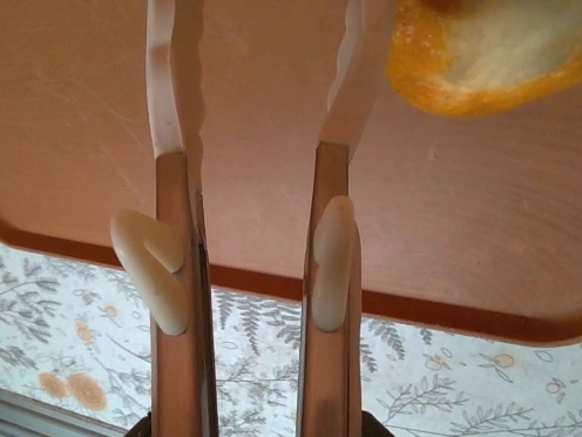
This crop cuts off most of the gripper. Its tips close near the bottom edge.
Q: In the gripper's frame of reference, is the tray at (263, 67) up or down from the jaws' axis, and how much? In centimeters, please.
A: Go 6.6 centimeters up.
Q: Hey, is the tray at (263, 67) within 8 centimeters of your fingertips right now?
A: no
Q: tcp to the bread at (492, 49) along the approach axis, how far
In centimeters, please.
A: 7.7 centimeters along the approach axis.
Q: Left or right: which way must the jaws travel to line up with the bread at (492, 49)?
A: Going by the photo, right.
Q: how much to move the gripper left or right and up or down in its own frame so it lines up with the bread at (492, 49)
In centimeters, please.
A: You'd move 6.9 centimeters right and 7.3 centimeters up.
